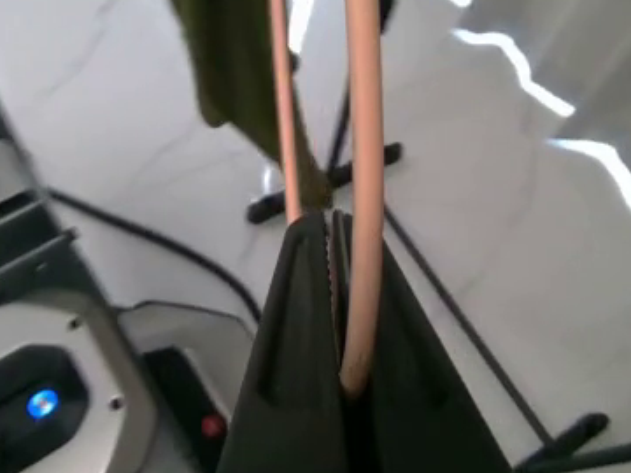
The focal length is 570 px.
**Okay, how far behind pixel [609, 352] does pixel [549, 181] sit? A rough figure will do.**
0.2 meters

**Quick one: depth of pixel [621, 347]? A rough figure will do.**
1.2 meters

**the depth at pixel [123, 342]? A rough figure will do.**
0.4 meters

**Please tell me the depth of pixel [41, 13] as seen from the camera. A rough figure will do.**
1.5 meters

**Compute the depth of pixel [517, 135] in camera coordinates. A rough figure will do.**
1.5 meters

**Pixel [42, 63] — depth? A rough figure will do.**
1.4 meters

